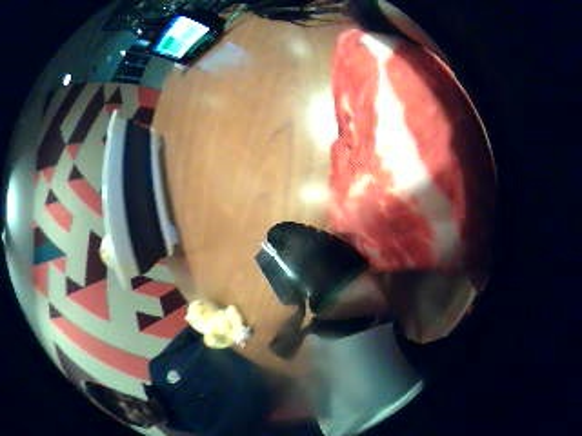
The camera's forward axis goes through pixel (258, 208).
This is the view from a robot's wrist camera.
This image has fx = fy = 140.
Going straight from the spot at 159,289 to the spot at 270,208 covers 183.4 cm.
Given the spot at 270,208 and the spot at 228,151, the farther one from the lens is the spot at 228,151.
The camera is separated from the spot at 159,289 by 123.1 cm.
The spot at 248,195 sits 12.8 cm from the camera.
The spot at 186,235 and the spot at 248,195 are 16.2 cm apart.
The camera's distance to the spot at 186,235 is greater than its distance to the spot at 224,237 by 6.8 cm.
